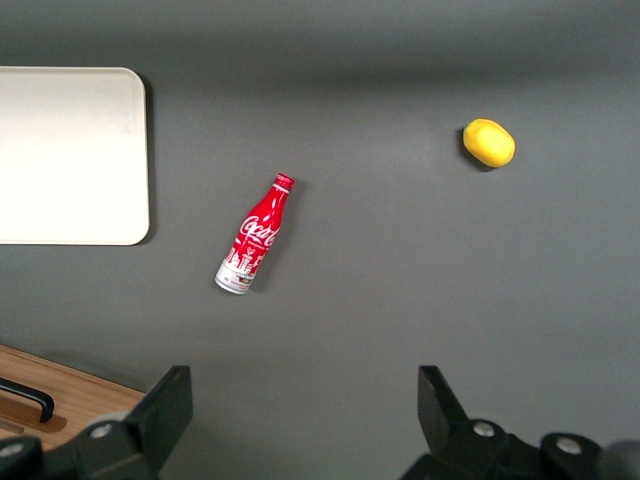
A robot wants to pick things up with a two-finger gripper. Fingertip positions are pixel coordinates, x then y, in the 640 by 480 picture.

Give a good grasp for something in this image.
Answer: [[237, 222], [280, 245]]

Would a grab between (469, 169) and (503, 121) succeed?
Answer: Yes

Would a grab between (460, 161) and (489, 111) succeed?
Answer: Yes

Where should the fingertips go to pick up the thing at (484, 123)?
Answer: [[472, 165], [499, 123]]

